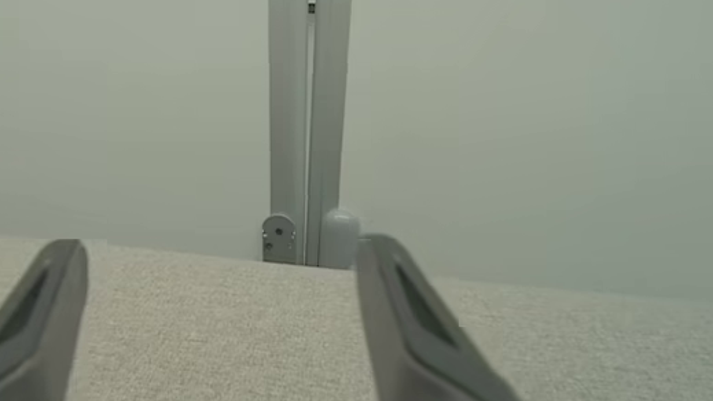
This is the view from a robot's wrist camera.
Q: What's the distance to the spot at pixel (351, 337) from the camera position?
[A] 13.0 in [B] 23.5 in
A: [A] 13.0 in
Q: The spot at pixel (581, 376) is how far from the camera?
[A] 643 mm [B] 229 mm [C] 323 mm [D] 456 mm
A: [C] 323 mm
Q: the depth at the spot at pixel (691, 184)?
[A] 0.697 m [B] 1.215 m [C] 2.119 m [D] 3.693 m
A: [A] 0.697 m
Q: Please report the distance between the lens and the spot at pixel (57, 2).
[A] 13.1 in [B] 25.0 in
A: [B] 25.0 in
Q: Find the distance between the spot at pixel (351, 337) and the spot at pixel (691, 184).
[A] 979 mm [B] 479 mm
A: [B] 479 mm
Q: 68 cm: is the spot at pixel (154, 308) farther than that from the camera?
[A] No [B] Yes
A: [A] No
